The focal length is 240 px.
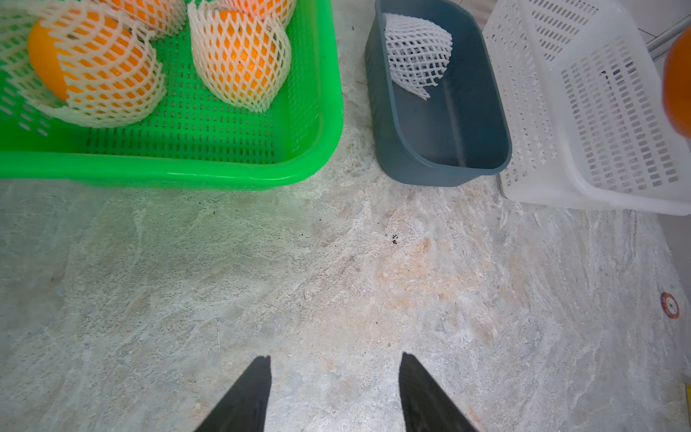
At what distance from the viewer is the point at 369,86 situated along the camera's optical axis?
1.066ft

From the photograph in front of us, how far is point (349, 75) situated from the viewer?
33.2cm

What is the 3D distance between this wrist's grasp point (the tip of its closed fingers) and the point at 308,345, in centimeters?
15.0

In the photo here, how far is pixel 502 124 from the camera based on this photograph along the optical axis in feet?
0.962

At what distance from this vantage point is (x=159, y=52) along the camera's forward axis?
0.845ft

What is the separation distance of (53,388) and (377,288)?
0.271 m

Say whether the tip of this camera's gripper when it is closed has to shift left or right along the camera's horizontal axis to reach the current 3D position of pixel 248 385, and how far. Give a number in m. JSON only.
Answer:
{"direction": "left", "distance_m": 0.028}

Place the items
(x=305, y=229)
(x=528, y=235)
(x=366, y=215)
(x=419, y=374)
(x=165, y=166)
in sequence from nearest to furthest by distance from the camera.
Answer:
1. (x=419, y=374)
2. (x=165, y=166)
3. (x=305, y=229)
4. (x=366, y=215)
5. (x=528, y=235)

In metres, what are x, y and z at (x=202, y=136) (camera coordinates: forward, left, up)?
(0.249, 0.139, 0.084)

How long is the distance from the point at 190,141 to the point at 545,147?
0.391 metres

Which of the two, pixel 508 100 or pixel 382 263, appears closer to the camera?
pixel 382 263

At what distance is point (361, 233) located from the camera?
273 mm

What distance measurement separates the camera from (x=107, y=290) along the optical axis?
19.9 centimetres

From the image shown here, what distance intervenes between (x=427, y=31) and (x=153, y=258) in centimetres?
38.7

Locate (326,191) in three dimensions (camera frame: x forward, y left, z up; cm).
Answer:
(27.3, 1.3, 3.3)

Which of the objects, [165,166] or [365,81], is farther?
[365,81]

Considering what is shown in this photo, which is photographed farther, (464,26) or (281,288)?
(464,26)

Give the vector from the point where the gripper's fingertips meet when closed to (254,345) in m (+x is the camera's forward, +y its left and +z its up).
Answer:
(0.123, 0.075, -0.052)

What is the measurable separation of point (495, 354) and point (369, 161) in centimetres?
26.2

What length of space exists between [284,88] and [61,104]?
0.185 metres

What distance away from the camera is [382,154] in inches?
11.32

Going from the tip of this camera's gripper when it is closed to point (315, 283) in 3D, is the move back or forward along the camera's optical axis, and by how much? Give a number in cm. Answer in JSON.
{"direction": "forward", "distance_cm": 15.1}

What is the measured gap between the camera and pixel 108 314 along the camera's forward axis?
195mm

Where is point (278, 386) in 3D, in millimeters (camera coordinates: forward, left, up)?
(215, 53, -135)

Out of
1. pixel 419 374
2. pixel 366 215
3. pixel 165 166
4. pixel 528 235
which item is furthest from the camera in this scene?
pixel 528 235

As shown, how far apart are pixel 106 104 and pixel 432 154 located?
34.2 centimetres

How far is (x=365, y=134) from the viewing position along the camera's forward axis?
310 mm
